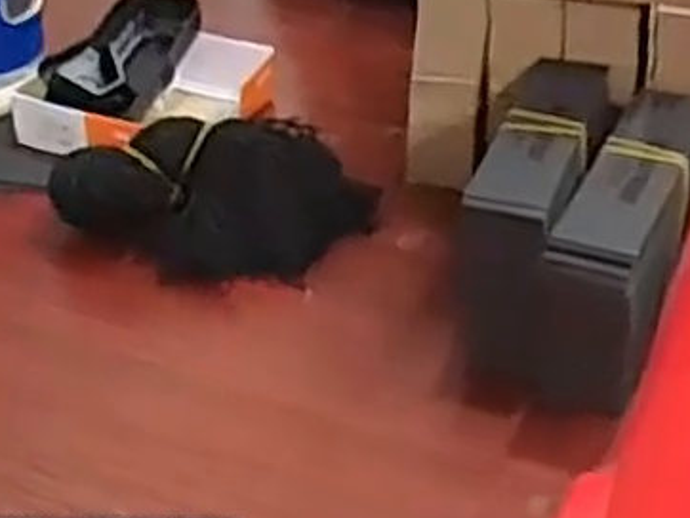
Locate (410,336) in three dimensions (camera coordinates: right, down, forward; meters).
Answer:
(0.027, 0.032, 0.539)

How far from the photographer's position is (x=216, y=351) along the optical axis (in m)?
0.540

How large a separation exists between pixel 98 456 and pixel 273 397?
7.5 centimetres

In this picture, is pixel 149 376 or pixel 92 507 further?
pixel 149 376

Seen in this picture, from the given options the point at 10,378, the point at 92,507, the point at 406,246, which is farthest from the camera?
the point at 406,246

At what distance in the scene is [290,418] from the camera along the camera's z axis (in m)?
0.511

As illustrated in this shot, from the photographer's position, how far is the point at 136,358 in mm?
537

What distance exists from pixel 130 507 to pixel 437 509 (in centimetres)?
11.2

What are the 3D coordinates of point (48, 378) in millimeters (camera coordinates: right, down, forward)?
(-123, 50, 528)

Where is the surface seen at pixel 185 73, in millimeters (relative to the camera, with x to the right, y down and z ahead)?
(-91, -106, 732)

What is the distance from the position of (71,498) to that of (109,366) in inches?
3.19

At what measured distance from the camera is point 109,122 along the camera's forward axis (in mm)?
645

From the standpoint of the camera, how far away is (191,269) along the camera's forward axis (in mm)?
570

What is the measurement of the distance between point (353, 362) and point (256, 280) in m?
0.065

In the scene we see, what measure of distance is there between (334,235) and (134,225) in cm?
9.1

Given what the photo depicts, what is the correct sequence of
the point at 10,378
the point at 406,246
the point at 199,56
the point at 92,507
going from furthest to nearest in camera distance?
the point at 199,56, the point at 406,246, the point at 10,378, the point at 92,507

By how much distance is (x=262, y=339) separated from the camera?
21.46 inches

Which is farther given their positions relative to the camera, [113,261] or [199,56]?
[199,56]

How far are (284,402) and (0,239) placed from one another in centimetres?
16.8

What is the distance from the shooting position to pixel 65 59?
2.233 ft

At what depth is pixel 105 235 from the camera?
0.577m

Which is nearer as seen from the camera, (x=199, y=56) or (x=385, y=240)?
(x=385, y=240)

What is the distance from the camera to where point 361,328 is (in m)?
0.543
